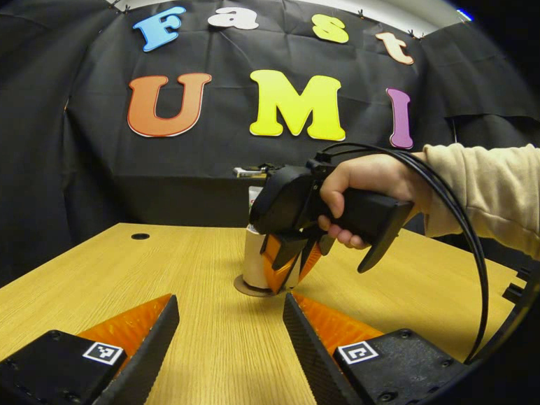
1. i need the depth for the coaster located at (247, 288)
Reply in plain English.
Judging by eye, the coaster located at (247, 288) is 344 millimetres from the camera.
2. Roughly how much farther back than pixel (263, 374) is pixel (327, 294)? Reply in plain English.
Relative to pixel (263, 374), pixel (327, 294) is further back by 180 millimetres.
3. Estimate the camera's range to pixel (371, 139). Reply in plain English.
From the lens, pixel (371, 139) is about 775 millimetres away.
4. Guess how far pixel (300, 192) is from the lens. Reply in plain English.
Seen from the camera, pixel (300, 192) lies at a depth of 217 millimetres.
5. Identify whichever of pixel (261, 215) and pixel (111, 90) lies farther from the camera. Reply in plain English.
Between pixel (111, 90) and pixel (261, 215), the one that lies farther from the camera is pixel (111, 90).
